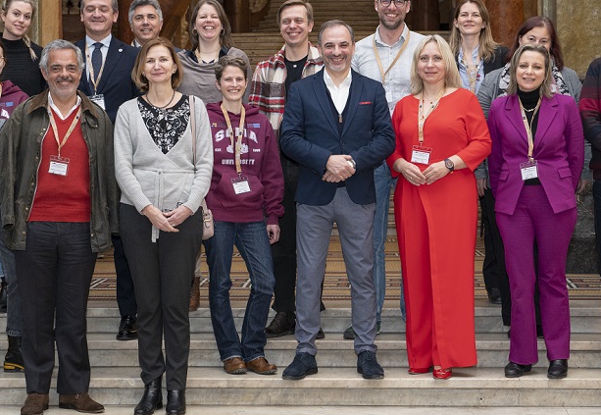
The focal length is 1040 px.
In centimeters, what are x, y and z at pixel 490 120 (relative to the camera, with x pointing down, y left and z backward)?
(-42, -91, -497)

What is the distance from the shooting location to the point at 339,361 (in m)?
5.19

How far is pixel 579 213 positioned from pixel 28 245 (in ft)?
12.5

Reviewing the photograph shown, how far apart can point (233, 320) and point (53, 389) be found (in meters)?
0.93

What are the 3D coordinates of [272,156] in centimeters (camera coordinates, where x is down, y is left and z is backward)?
(-24, 14, -497)

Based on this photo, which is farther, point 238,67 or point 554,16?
point 554,16

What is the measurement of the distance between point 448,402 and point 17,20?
9.31 ft

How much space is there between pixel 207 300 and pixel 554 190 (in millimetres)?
2194

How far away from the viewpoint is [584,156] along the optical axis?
5391 millimetres

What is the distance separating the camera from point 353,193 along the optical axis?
4.84m

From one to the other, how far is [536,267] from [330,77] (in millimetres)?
1337

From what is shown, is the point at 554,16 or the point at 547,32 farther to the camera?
the point at 554,16

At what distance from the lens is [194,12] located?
17.2 ft

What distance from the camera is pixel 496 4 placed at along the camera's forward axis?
13331 millimetres

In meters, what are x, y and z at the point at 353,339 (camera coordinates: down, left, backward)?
(0.68, -0.27, -5.30)

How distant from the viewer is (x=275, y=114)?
5.30 meters

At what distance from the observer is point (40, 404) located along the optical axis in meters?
4.63

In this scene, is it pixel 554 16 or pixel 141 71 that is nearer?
pixel 141 71

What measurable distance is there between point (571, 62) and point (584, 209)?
3.35ft

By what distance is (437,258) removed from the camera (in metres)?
4.85

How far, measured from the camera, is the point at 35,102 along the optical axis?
4.62 meters
